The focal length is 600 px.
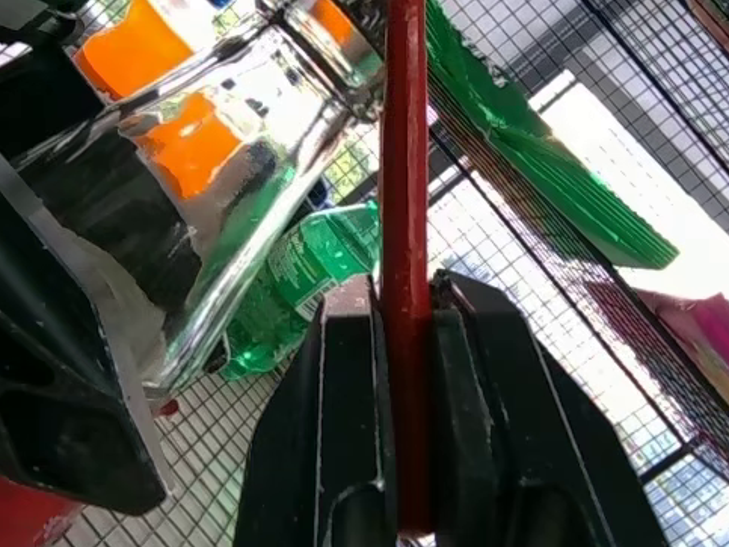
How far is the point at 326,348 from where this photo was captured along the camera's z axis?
0.074 metres

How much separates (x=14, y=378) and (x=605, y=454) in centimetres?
6.9

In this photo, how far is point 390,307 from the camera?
8.0 centimetres

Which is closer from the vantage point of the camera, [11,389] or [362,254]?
[11,389]

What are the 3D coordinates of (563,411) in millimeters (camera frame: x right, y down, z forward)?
(22, 15, 67)

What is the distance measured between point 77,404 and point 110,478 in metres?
0.014

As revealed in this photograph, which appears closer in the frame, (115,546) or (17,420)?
(17,420)

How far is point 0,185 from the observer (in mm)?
68

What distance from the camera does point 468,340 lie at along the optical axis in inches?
2.97

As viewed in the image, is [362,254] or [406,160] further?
[362,254]

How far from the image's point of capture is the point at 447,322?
3.09 inches

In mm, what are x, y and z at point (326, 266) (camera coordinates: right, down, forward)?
(-22, -4, 346)

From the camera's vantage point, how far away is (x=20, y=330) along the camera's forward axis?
6.8 cm

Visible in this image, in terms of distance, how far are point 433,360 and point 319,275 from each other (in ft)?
0.892

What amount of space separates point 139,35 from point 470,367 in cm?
35.9

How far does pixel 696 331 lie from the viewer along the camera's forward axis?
8.24 inches

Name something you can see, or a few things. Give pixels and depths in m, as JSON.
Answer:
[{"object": "thin red opener", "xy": [403, 132], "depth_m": 0.082}]

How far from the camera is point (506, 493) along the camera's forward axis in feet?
0.204
